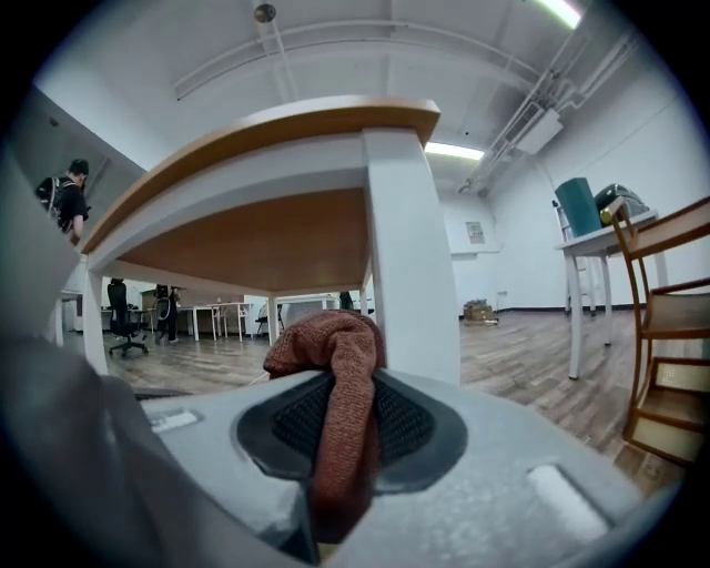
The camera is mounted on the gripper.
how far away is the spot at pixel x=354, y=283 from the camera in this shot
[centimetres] 115.5 centimetres
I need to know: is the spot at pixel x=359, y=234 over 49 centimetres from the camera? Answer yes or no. no
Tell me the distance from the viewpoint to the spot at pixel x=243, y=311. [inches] 112.9 inches
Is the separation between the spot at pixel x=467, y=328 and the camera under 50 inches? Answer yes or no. no
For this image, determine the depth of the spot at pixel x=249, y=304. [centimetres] 295.6 centimetres
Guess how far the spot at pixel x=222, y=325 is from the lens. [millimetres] 3157 millimetres
